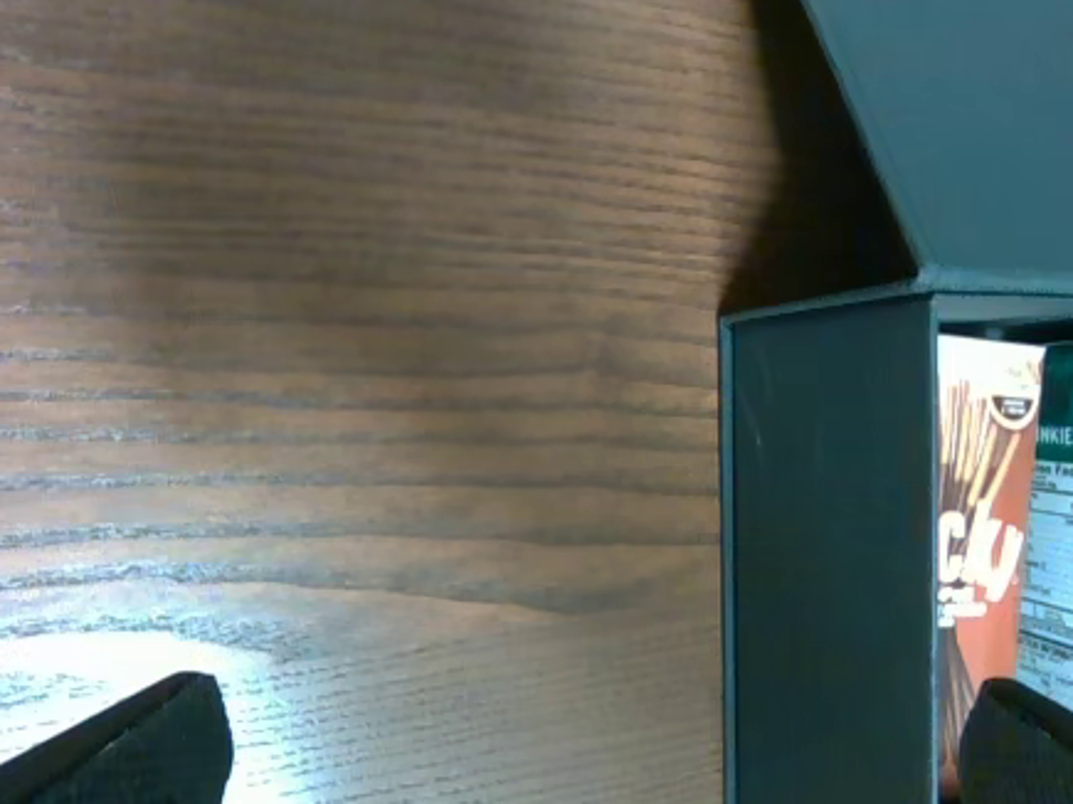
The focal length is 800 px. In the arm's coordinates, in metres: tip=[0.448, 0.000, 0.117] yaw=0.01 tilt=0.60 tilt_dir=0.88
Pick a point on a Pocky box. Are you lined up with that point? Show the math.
Pocky box: pixel (990, 371)
Going straight down, the gripper lands at: (392, 556)
Gap right in the picture ≈ 0.173 m
Gap up in the picture ≈ 0.053 m
Picture right, in the arm's axes = (cos(yaw), sin(yaw)) = (cos(0.01), sin(0.01)) = (1.000, 0.010)
Picture up, in the arm's axes = (-sin(yaw), cos(yaw)) = (-0.010, 1.000)
Move = gap right · picture right + gap up · picture up = 0.173 · (1.000, 0.010) + 0.053 · (-0.010, 1.000) = (0.172, 0.055) m
Goal = tip + move = (0.448, 0.000) + (0.172, 0.055) = (0.620, 0.055) m
Length of the move = √(0.172² + 0.055²) = 0.181 m
Lined up (within 0.02 m)? 0.181 ≥ 0.02, so no
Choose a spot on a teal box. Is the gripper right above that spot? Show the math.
Teal box: pixel (1071, 598)
Going straight down, the gripper lands at: (392, 556)
Gap right in the picture ≈ 0.212 m
Gap up in the picture ≈ -0.020 m
Picture right, in the arm's axes = (cos(yaw), sin(yaw)) = (cos(0.01), sin(0.01)) = (1.000, 0.010)
Picture up, in the arm's axes = (-sin(yaw), cos(yaw)) = (-0.010, 1.000)
Move = gap right · picture right + gap up · picture up = 0.212 · (1.000, 0.010) + (-0.020) · (-0.010, 1.000) = (0.212, -0.018) m
Goal = tip + move = (0.448, 0.000) + (0.212, -0.018) = (0.660, -0.018) m
Length of the move = √(0.212² + (-0.018)²) = 0.213 m
Lined up (within 0.02 m)? 0.213 ≥ 0.02, so no
